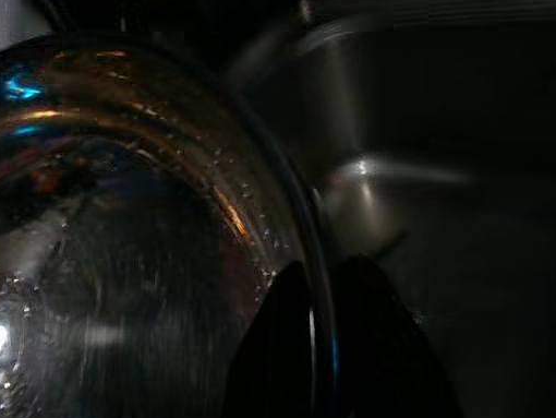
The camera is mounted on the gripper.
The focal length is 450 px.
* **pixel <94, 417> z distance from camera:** 0.134 m
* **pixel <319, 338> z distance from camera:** 0.077 m
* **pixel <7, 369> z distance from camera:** 0.153 m
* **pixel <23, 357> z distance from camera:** 0.153 m
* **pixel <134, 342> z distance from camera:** 0.135 m
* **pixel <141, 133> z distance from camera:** 0.132 m
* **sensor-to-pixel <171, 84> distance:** 0.114 m
